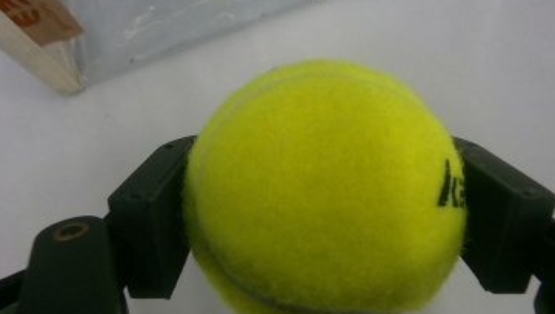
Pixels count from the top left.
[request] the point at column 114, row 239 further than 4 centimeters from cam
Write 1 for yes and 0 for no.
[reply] 1
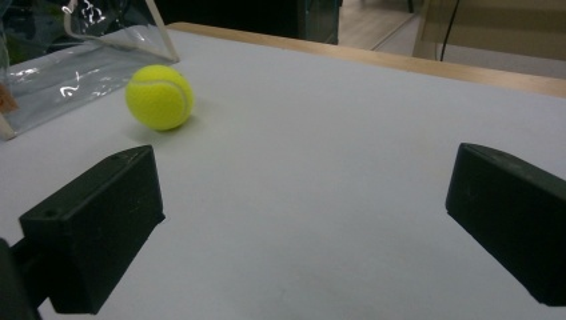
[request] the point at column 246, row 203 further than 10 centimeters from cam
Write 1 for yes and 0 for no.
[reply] 1
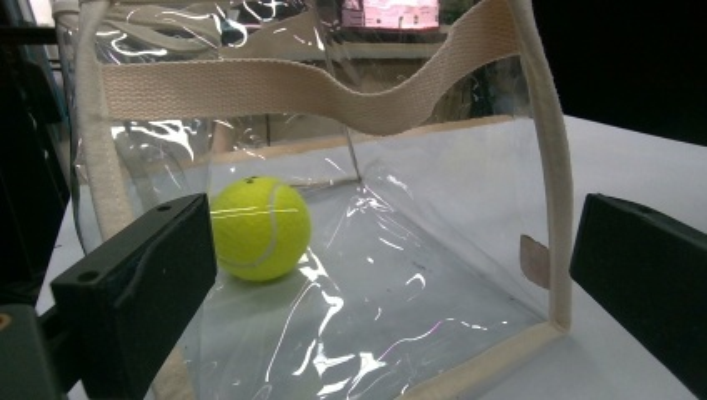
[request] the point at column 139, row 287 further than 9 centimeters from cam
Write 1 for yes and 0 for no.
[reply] 0
